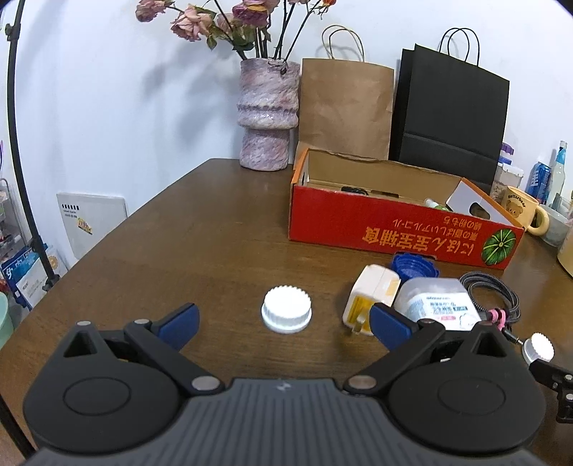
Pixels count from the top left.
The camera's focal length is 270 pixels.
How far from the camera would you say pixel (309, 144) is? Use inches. I'd estimate 22.5in.
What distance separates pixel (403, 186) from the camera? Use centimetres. Roughly 48.0cm from the viewpoint.
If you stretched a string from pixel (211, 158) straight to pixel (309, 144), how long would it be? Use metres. Close to 0.248m.
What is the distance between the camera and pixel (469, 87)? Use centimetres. Close to 39.5cm.
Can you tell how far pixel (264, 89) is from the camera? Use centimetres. 46.0cm or so.
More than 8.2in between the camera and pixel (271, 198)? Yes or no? Yes
